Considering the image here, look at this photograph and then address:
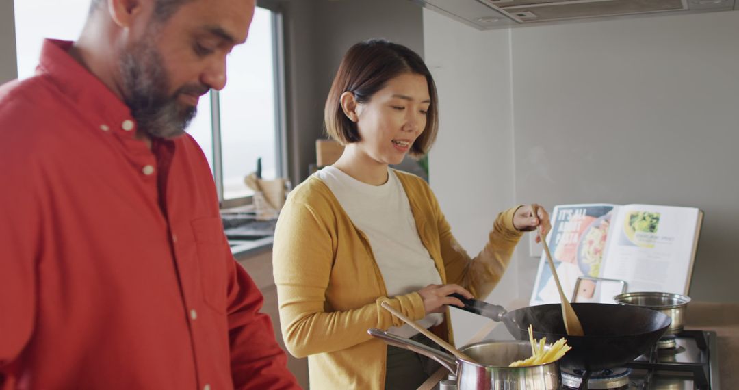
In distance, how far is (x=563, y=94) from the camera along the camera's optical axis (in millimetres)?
2229

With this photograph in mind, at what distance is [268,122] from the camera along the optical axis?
424cm

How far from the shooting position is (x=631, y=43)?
7.02ft

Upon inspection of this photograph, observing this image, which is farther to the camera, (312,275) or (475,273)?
(475,273)

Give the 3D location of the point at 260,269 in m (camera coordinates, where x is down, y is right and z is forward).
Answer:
(0.31, -0.46, 3.04)

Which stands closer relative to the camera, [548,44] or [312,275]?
[312,275]

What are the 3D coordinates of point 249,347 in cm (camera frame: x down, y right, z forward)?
(21, -17, 101)

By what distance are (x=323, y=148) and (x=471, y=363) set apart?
270 centimetres

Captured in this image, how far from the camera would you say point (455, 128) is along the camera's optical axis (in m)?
2.65

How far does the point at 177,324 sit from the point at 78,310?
0.13m

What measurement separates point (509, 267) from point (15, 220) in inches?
76.3

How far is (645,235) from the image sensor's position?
6.51 ft

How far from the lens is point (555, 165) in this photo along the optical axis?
225 centimetres

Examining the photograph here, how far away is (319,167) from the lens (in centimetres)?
381

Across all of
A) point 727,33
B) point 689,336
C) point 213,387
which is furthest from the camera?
point 727,33

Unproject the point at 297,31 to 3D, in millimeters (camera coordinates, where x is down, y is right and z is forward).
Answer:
(-975, -430, 4270)

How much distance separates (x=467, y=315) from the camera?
2.69 metres

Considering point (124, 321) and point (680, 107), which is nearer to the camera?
point (124, 321)

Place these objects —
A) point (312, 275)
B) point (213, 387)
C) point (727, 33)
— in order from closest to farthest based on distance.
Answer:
point (213, 387) < point (312, 275) < point (727, 33)

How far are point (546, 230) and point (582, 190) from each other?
689 mm

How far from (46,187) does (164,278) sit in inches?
7.1

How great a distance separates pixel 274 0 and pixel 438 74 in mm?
1948

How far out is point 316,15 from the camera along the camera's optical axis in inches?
171
